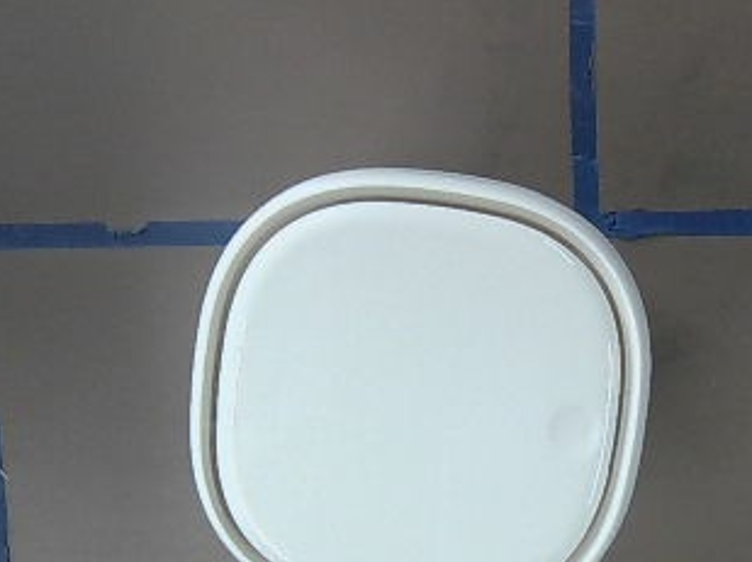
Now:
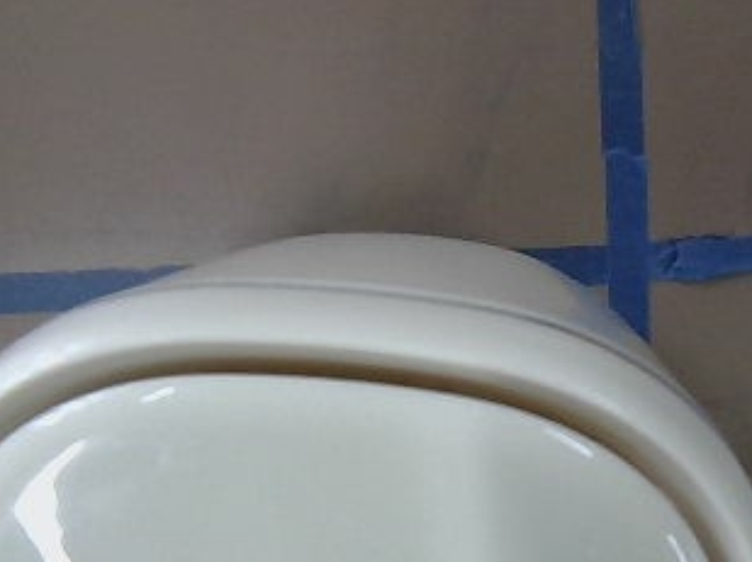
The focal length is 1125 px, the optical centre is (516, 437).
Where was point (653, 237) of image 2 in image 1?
[601, 210]
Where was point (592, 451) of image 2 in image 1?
[553, 244]
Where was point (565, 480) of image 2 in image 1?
[541, 258]
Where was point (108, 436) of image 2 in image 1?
[331, 228]
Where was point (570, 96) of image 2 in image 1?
[553, 122]
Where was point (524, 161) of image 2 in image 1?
[524, 161]
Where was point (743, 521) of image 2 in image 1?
[625, 287]
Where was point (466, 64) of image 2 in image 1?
[491, 102]
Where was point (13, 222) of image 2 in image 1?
[209, 188]
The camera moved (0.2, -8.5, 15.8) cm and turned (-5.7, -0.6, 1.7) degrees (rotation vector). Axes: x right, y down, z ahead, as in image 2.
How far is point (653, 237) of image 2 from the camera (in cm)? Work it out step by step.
Same point in image 1: (601, 210)
Lens distortion: small
Without the rotation = (601, 210) rotated by (5.7, 0.6, -1.7) degrees = (607, 88)
Shift in y = 88 − 237 = -149 px
Pixels from centre = 88 − 437 = -349 px
Depth = (focal length × move down − pixels from centre × move ahead) ÷ shift = (1125 × (-8.5) − (-349) × 15.8) ÷ (-149) = (-9562.5 − (-5514.2)) ÷ (-149) = -4048.3 ÷ (-149) = 27.2 cm
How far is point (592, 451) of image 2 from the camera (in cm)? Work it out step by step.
Same point in image 1: (553, 244)
Lens distortion: small
Without the rotation = (553, 244) rotated by (5.7, 0.6, -1.7) degrees = (558, 125)
Shift in y = 125 − 451 = -326 px
Pixels from centre = 125 − 437 = -312 px
Depth = (focal length × move down − pixels from centre × move ahead) ÷ shift = (1125 × (-8.5) − (-312) × 15.8) ÷ (-326) = (-9562.5 − (-4929.6)) ÷ (-326) = -4632.9 ÷ (-326) = 14.2 cm
